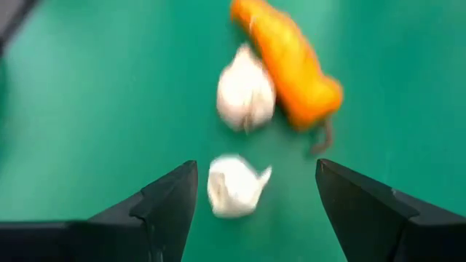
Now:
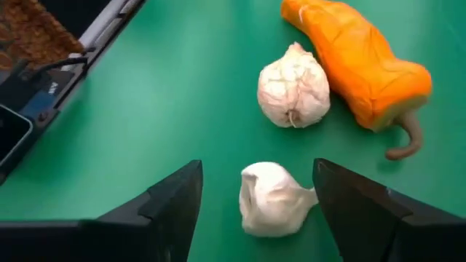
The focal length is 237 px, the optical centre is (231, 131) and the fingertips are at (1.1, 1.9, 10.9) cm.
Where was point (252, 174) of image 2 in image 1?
[221, 172]
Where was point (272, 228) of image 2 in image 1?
[238, 214]
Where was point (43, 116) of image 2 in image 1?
out of view
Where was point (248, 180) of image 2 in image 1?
[218, 176]
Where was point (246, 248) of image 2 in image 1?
[213, 227]
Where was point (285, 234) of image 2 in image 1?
[245, 215]
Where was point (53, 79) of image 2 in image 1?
out of view
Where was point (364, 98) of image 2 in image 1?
[300, 109]
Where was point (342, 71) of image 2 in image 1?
[285, 84]
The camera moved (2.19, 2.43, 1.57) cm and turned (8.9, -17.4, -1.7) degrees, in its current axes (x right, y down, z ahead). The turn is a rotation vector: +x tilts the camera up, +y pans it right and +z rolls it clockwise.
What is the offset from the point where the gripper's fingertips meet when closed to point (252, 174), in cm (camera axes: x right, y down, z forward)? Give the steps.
In image 1: (221, 172)
Lens distortion: small
Without the rotation = (221, 172) rotated by (-8.9, 17.4, 1.7) degrees = (294, 214)
Disparity in x = 294 − 252 = 42 px
Pixels from centre = 294 − 231 = 63 px
Depth = (focal length × move right − pixels from centre × move ahead) / disparity = (237 × 2.19 − 63 × 1.57) / 42 = (519.03 − 98.91) / 42 = 420.12 / 42 = 10.0 cm
Right of the camera = (x − centre x) × depth / focal length = (252 − 231) × 10.0 / 237 = 0.9 cm
Down from the camera = (y − centre y) × depth / focal length = (174 − 131) × 10.0 / 237 = 1.8 cm
Offset = (right, down, depth) − fingertips = (0.9, 1.8, 10.0) − (1.1, 1.9, 10.9) = (-0.2, -0.1, -0.9) cm
Between the fingers? yes
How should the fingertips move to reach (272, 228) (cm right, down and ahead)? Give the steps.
In image 1: (238, 214)
Lens distortion: small
Without the rotation = (238, 214) rotated by (-8.9, 17.4, 1.7) degrees = (313, 266)
Disparity in x = 313 − 272 = 41 px
Pixels from centre = 313 − 231 = 82 px
Depth = (focal length × move right − pixels from centre × move ahead) / disparity = (237 × 2.19 − 82 × 1.57) / 41 = (519.03 − 128.74) / 41 = 390.29 / 41 = 9.5 cm
Right of the camera = (x − centre x) × depth / focal length = (272 − 231) × 9.5 / 237 = 1.6 cm
Down from the camera = (y − centre y) × depth / focal length = (228 − 131) × 9.5 / 237 = 3.9 cm
Offset = (right, down, depth) − fingertips = (1.6, 3.9, 9.5) − (1.1, 1.9, 10.9) = (0.5, 2.0, -1.4) cm
Between the fingers? maybe
